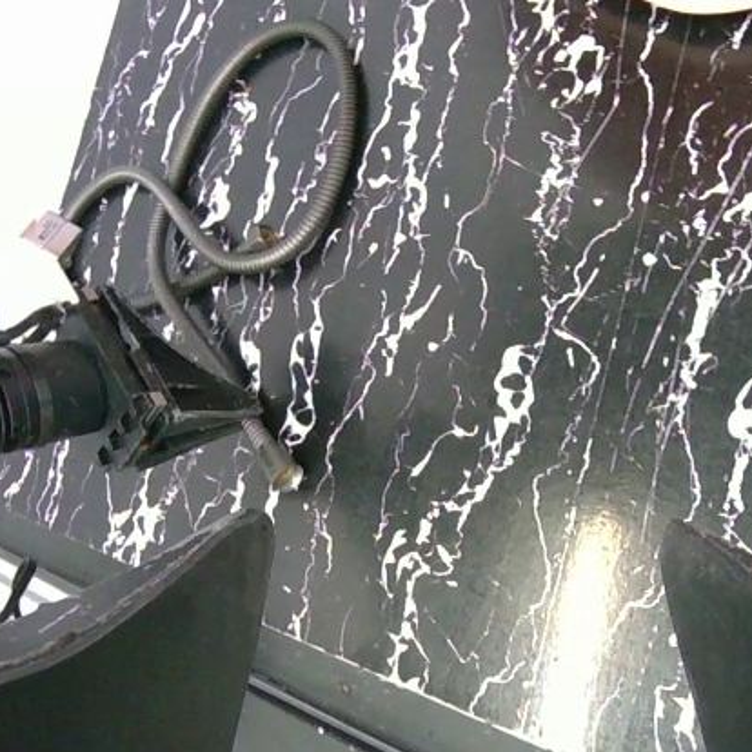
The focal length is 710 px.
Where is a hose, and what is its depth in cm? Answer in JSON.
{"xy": [255, 258], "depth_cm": 49.9}
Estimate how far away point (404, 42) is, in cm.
49.0
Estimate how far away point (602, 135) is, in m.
0.399
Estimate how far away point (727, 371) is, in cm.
34.2
